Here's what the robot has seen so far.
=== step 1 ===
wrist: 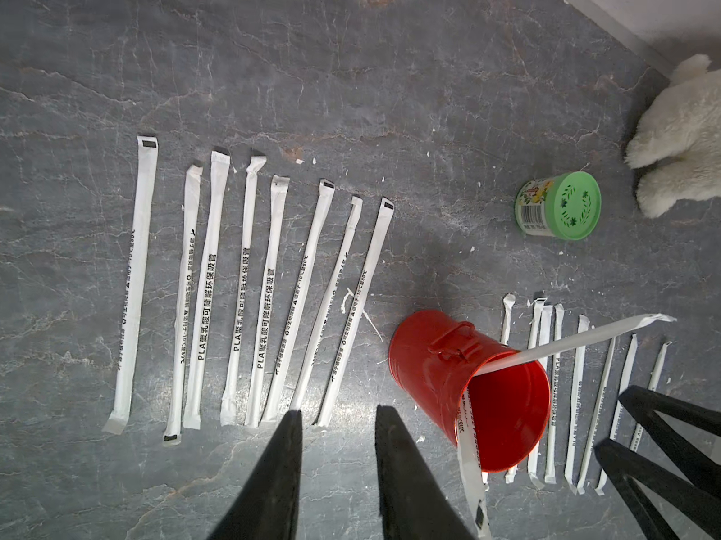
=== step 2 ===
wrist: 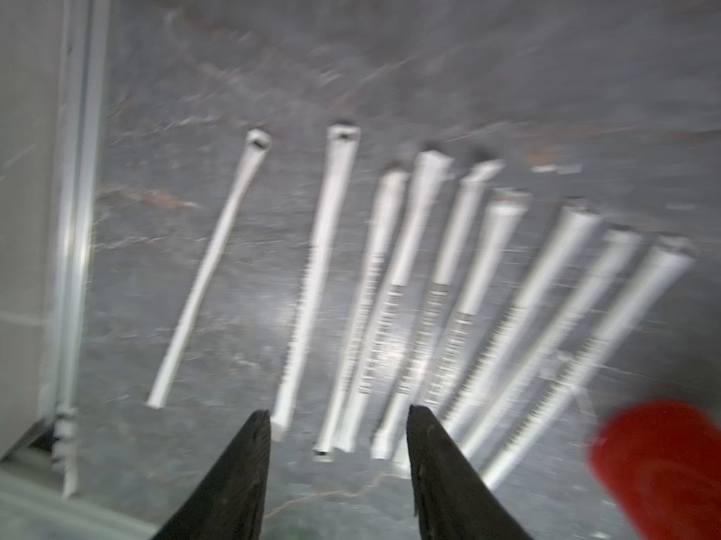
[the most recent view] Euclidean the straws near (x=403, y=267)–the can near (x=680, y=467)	21.0 cm
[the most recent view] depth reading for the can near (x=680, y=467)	21.2 cm
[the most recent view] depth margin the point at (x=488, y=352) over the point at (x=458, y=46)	6.1 cm
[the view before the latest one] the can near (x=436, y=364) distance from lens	26.3 cm
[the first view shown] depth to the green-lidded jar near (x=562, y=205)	33.0 cm
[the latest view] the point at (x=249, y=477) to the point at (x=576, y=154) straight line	22.6 cm
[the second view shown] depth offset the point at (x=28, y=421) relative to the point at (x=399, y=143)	12.2 cm
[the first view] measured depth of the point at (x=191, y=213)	24.9 cm
